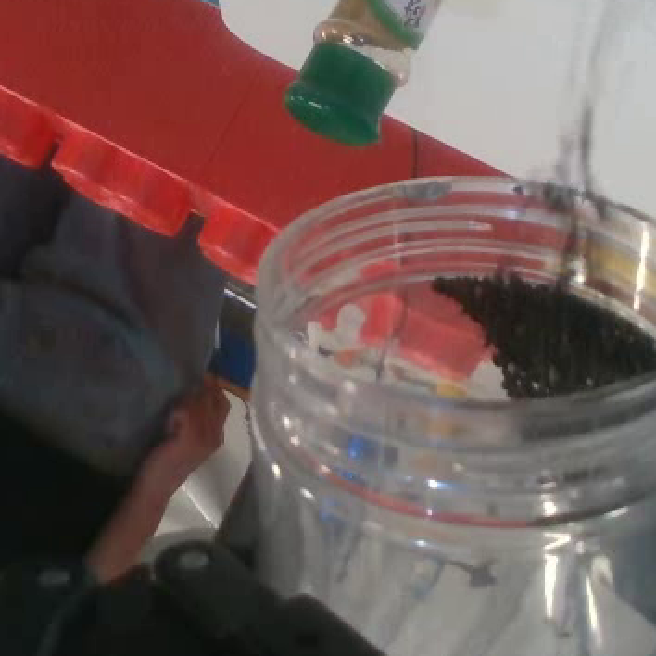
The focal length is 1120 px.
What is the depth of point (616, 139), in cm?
54.4
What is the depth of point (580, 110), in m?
0.532
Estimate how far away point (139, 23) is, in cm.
95.9
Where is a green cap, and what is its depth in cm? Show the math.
Position in the image: (343, 93)
Edge pixels: (300, 73), (383, 114)
Apparent span = √((383 − 300)² + (114 − 73)²) = 93 px
True span ≈ 3.2 cm
Distance = focal length × true span ÷ apparent span = 1120 × 3.2 ÷ 93 = 38.5 cm
